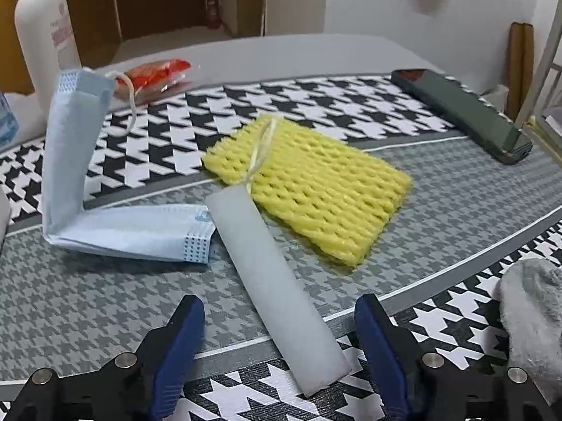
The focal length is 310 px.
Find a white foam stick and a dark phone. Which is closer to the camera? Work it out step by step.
White foam stick: pixel (296, 328), depth ≈ 11.8 cm
Dark phone: pixel (493, 130), depth ≈ 23.1 cm
Comparison: 11.8 < 23.1
Closer to the camera: white foam stick
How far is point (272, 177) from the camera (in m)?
0.167
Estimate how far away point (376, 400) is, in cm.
10.5
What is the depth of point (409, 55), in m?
0.383
